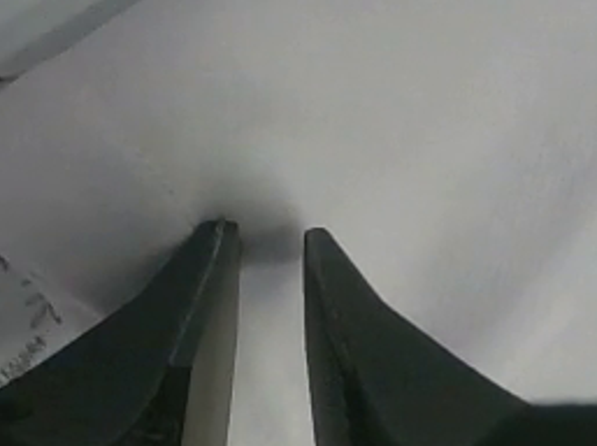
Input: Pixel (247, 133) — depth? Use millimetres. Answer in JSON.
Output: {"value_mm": 143}
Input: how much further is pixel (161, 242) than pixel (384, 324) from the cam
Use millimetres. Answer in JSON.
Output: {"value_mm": 48}
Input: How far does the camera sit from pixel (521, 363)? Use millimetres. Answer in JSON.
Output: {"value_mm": 207}
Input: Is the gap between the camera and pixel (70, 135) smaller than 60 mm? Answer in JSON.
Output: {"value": false}
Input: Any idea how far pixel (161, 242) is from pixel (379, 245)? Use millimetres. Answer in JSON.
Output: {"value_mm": 42}
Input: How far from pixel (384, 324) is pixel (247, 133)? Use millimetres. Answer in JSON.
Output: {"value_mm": 52}
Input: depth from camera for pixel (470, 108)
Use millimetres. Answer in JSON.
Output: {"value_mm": 159}
